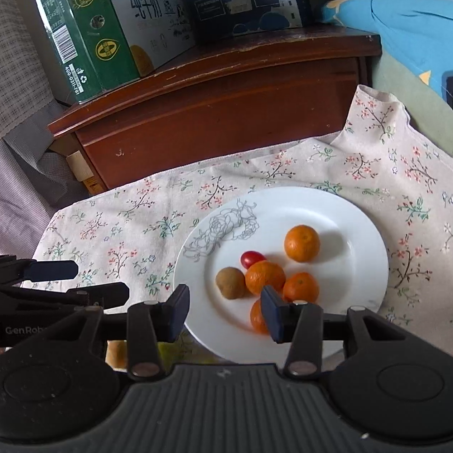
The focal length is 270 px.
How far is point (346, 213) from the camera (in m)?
0.258
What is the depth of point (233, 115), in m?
0.345
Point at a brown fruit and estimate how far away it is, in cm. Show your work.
Location: (230, 279)
Edges: (229, 267), (231, 299)
Apparent size = sqrt((231 - 229)^2 + (299 - 267)^2) = 32 px
Actual size ≈ 2.8 cm
Depth = focal length * actual size / apparent size = 270 * 2.8 / 32 = 23.6 cm
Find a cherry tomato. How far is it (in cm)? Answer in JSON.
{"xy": [249, 258], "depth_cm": 24.5}
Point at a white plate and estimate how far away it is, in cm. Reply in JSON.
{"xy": [349, 268], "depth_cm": 22.3}
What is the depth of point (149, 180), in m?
0.417
